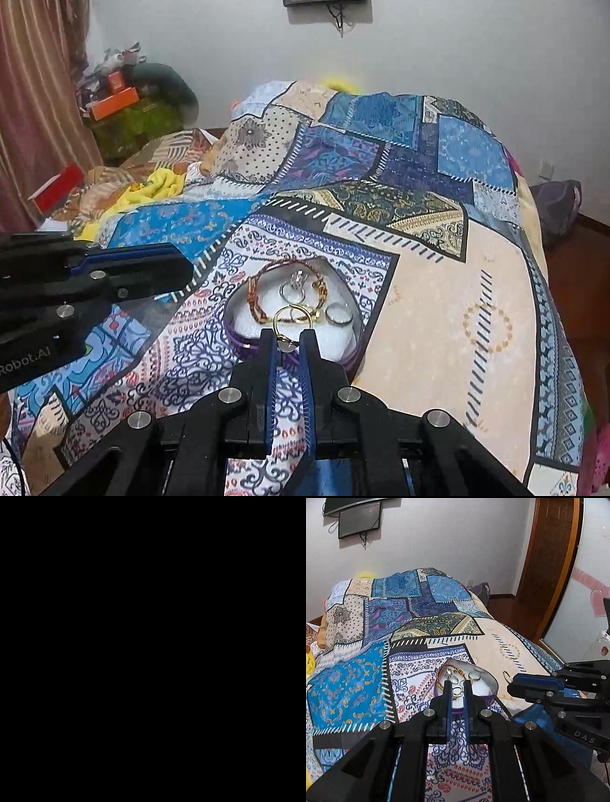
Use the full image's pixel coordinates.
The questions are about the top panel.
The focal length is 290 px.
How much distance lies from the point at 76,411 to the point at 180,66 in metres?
1.93

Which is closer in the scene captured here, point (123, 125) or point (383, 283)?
point (383, 283)

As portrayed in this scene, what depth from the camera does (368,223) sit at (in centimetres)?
31.7

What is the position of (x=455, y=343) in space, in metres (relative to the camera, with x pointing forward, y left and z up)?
(0.214, -0.130, -0.078)

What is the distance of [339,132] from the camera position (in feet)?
2.08

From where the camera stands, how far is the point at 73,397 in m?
0.17

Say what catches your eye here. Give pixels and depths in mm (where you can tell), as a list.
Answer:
- purple-rimmed jewelry box [245,340]: 185 mm
- thin gold ring [287,312]
- gold chain bracelet [255,302]
- silver ring [338,317]

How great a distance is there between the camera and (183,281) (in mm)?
128

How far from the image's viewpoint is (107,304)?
9.4 centimetres

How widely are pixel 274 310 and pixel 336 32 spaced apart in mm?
1455

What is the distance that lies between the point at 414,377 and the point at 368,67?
4.755ft

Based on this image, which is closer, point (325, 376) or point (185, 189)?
point (325, 376)

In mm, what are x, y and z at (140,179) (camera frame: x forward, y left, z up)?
(945, 613, 269)

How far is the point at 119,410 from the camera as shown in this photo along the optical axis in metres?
0.17

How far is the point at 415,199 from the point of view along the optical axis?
35.1 centimetres

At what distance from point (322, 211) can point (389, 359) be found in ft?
0.59

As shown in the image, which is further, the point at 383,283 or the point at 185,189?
the point at 185,189

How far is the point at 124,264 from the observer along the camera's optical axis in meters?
0.11
